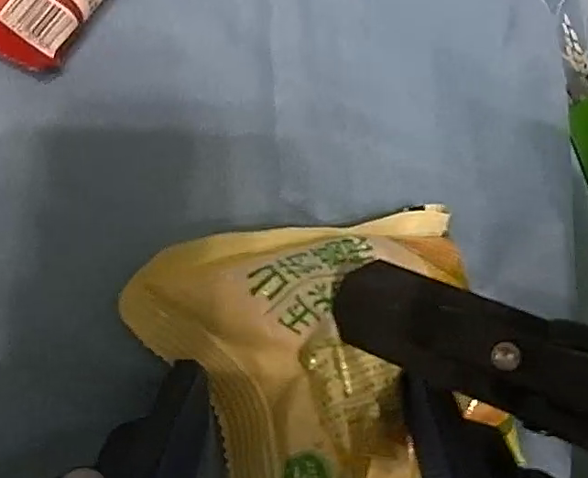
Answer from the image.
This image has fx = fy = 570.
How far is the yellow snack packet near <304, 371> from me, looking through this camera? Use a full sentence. From where the picture was taken, the yellow snack packet near <304, 371> is about 0.110 m away.
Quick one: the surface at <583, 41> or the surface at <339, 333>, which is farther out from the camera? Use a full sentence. Measured from the camera, the farther of the surface at <339, 333> and the surface at <583, 41> is the surface at <583, 41>.
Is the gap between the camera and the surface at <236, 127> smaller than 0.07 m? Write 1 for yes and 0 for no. 0
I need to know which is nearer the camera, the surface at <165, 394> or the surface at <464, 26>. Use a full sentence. The surface at <165, 394> and the surface at <464, 26> differ in depth, and the closer of them is the surface at <165, 394>.
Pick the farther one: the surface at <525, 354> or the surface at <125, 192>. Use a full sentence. Seen from the camera, of the surface at <525, 354> and the surface at <125, 192> the further one is the surface at <125, 192>.
